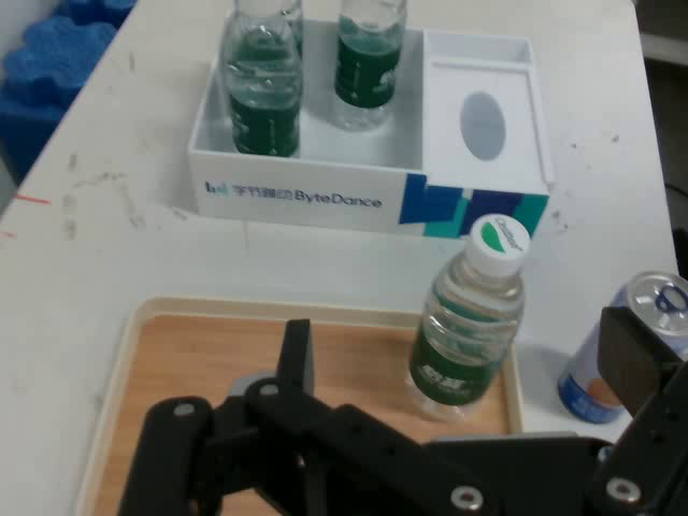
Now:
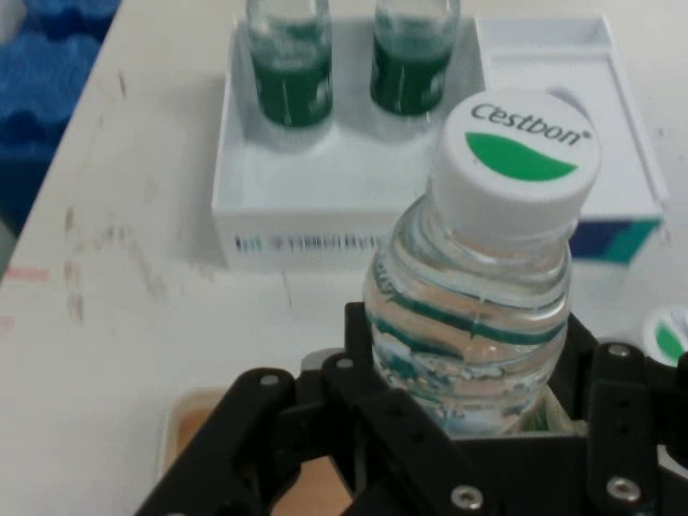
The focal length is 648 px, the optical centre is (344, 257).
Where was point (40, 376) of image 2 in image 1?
[33, 278]
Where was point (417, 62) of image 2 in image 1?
[369, 59]
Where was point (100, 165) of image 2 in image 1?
[104, 123]
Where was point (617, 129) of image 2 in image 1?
[524, 128]
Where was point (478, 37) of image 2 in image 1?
[424, 47]
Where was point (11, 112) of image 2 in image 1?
[34, 78]
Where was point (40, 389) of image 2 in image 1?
[32, 287]
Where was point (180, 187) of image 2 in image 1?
[168, 147]
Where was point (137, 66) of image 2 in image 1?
[145, 49]
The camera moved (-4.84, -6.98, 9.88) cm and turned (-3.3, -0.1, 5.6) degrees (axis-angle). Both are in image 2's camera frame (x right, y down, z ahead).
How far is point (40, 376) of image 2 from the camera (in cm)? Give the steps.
In image 1: (33, 278)
Lens distortion: small
Corrected for the turn = (33, 278) rotated by (3.3, 0.1, -5.6) degrees = (37, 271)
Parallax in y = 271 - 376 = -105 px
Pixels from centre = 271 - 257 = 14 px
Depth = (focal length × move down - pixels from centre × move ahead) / parallax = (648 × (-6.98) - 14 × 9.88) / (-105) = (-4523.04 - 138.32) / (-105) = -4661.36 / (-105) = 44.4 cm
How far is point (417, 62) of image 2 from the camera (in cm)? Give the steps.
In image 1: (369, 59)
Lens distortion: small
Corrected for the turn = (369, 59) rotated by (3.3, 0.1, -5.6) degrees = (349, 16)
Parallax in x = 349 - 417 = -68 px
Pixels from centre = 349 - 344 = 5 px
Depth = (focal length × move right - pixels from centre × move ahead) / parallax = (648 × (-4.84) - 5 × 9.88) / (-68) = (-3136.32 - 49.4) / (-68) = -3185.72 / (-68) = 46.8 cm
